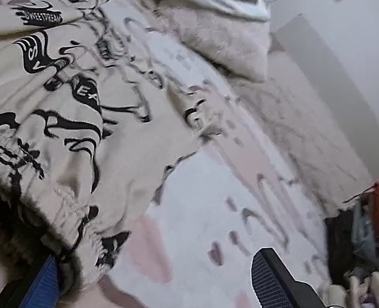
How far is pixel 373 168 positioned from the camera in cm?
127.3

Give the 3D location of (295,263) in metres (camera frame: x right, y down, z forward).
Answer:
(0.159, 0.159, 0.413)

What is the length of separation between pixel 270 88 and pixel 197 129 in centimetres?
61.6

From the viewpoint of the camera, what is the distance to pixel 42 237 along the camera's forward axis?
104 millimetres

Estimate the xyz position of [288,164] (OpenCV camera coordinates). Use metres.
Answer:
(0.283, 0.029, 0.844)

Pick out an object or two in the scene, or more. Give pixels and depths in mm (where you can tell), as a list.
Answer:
- pillow (221, 40): 795 mm
- sweatshirt (69, 108)

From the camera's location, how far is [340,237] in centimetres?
63.9

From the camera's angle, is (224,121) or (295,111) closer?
(224,121)

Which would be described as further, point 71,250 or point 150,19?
point 150,19

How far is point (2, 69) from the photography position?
0.421ft

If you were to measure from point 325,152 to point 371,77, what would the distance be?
0.611 m

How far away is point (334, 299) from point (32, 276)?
0.458m

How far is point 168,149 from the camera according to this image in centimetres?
27.1

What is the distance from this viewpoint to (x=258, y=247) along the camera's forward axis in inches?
12.96

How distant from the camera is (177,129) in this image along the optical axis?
318mm

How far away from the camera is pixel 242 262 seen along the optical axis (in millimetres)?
274

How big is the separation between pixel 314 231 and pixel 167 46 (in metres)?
0.526

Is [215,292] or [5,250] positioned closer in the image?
[5,250]
